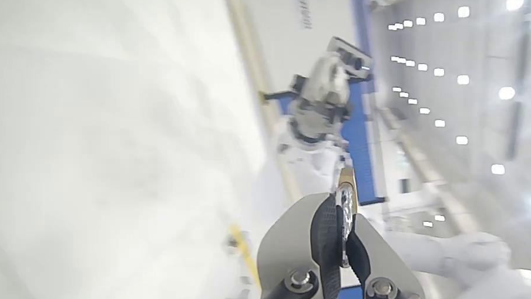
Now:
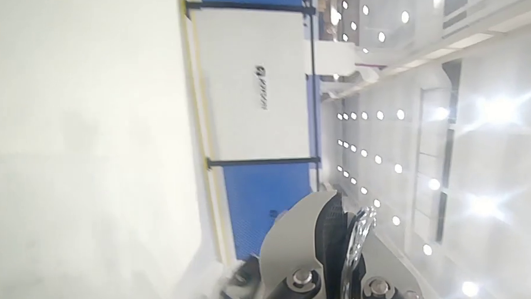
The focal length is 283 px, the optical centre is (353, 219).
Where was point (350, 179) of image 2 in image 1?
[408, 99]
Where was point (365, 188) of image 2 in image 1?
[426, 108]
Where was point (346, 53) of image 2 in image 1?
out of view
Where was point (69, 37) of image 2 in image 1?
out of view
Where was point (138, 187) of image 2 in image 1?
[199, 96]
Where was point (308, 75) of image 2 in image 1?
out of view
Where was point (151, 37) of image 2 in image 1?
out of view
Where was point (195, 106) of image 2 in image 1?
[242, 39]
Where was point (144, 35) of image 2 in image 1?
out of view
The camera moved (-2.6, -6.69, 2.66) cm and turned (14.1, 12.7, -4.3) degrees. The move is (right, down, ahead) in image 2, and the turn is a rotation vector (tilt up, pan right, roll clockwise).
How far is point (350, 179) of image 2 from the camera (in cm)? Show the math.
Same point in image 1: (408, 99)
Lens distortion: small
Corrected for the turn = (408, 99) rotated by (-14.1, -12.7, 4.3) degrees = (348, 178)
Shift in x = 348 − 350 = -2 px, too small to triangulate
Depth by eye ≈ 1222.7 cm
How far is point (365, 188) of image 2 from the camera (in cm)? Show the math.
Same point in image 1: (426, 108)
Lens distortion: small
Corrected for the turn = (426, 108) rotated by (-14.1, -12.7, 4.3) degrees = (364, 188)
Shift in x = 364 − 365 = -1 px, too small to triangulate
Depth by eye ≈ 1233.6 cm
